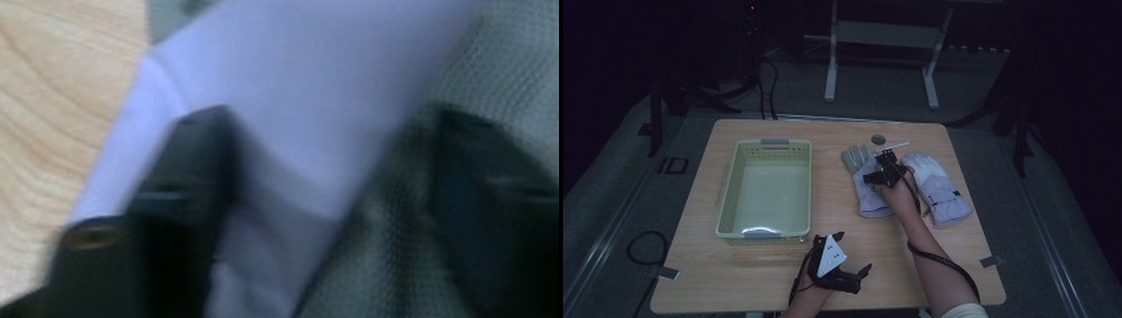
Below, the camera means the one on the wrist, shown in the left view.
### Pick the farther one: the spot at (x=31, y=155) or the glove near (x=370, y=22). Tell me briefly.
the spot at (x=31, y=155)

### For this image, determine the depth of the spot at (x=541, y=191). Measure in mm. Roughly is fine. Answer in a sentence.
I'd say 71 mm.

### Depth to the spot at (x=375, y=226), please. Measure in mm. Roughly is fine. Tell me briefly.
98 mm.

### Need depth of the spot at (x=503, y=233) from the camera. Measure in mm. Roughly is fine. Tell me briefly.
About 70 mm.

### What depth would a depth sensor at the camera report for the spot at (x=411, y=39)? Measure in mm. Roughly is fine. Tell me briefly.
About 97 mm.

